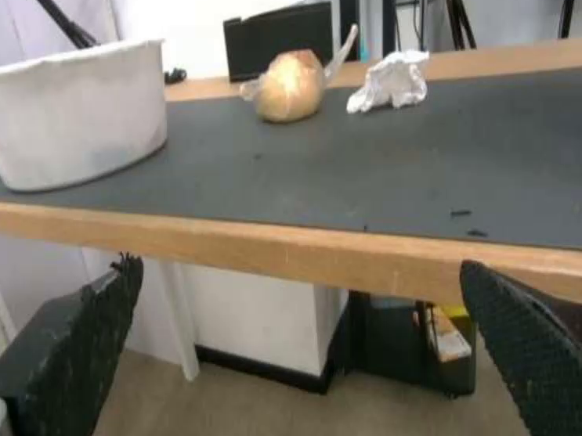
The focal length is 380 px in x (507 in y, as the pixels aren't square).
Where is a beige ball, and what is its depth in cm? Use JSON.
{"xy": [292, 87], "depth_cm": 46.0}
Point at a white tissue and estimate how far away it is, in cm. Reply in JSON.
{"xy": [394, 81], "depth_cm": 44.4}
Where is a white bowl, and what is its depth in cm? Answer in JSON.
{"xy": [59, 120], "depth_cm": 37.0}
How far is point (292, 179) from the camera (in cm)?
32.8
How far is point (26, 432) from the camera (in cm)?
7.5
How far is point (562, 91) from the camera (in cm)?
41.4
